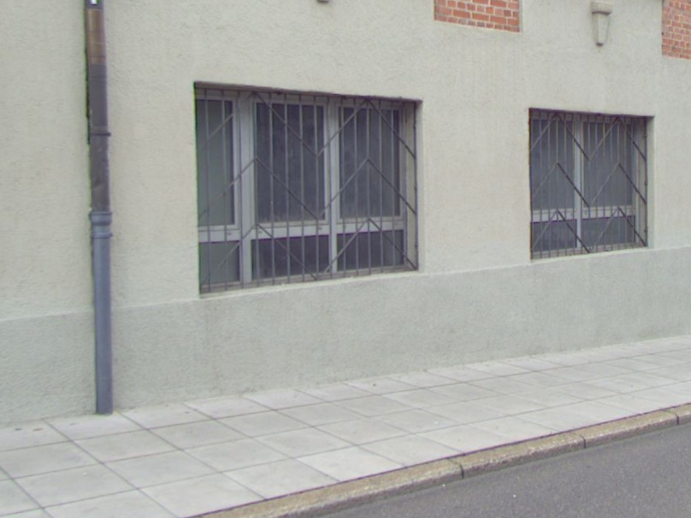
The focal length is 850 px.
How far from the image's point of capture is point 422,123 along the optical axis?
313 inches

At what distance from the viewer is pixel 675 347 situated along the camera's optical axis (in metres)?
9.67

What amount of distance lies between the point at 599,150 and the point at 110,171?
19.6 feet

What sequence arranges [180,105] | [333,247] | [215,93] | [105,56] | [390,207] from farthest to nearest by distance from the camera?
[390,207] > [333,247] > [215,93] > [180,105] > [105,56]

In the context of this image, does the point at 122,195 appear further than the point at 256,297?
No

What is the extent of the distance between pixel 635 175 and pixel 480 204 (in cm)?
303

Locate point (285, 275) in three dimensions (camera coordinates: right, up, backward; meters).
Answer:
(-0.51, -0.13, -7.36)

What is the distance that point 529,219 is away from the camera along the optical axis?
8.86m

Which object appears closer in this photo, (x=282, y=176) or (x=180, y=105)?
(x=180, y=105)

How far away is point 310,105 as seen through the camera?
7.43m

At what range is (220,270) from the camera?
7194 mm

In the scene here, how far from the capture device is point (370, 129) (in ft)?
25.6

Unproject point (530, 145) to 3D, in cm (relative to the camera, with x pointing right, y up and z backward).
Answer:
(197, 116, -882)

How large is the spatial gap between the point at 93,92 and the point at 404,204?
127 inches

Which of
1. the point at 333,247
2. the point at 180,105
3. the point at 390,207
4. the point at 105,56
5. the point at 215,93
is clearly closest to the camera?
the point at 105,56

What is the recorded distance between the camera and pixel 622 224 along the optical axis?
396 inches

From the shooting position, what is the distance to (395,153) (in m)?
8.09

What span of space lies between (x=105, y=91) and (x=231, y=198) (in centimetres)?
152

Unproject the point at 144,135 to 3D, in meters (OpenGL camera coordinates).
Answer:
(-1.45, 0.87, -6.23)

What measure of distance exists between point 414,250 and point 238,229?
6.29 feet

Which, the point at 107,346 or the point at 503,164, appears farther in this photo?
the point at 503,164

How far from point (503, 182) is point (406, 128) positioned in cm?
126

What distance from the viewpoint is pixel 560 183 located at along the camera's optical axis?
9438 mm
